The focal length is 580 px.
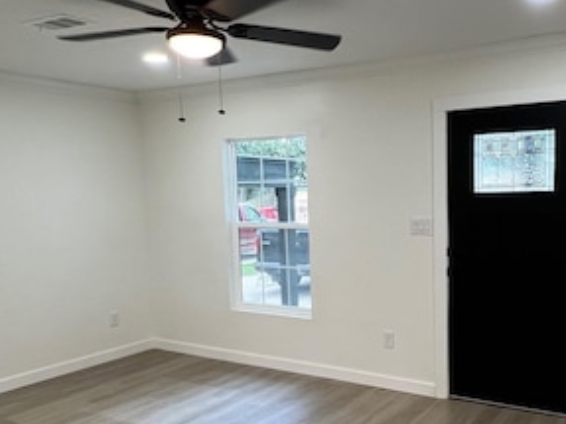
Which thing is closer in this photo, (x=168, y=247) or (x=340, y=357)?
(x=340, y=357)

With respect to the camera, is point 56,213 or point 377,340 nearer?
point 377,340

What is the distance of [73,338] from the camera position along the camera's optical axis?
537cm

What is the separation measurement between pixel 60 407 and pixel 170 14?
9.96 feet

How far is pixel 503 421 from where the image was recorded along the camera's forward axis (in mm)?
3491

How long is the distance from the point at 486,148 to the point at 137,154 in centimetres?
345

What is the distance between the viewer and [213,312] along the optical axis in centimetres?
548

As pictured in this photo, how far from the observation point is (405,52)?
154 inches

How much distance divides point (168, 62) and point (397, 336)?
256cm

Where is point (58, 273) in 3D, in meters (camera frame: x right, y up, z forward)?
(-1.83, -0.55, 5.28)

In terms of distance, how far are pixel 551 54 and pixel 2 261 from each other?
4.31m

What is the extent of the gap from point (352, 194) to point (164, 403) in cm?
208

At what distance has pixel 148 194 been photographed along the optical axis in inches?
235

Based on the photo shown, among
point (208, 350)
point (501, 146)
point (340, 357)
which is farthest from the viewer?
point (208, 350)

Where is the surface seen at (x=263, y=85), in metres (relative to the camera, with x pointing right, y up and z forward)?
(-0.11, 1.01, 4.94)

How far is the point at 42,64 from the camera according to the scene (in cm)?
459

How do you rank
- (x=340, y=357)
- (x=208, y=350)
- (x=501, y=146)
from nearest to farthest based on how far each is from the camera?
1. (x=501, y=146)
2. (x=340, y=357)
3. (x=208, y=350)

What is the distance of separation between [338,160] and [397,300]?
1.17 meters

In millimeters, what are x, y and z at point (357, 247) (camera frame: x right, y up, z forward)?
(604, -285, 4437)

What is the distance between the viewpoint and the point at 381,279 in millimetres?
4302

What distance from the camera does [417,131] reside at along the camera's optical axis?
13.3ft

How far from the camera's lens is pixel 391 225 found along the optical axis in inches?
166

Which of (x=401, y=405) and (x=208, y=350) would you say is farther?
(x=208, y=350)
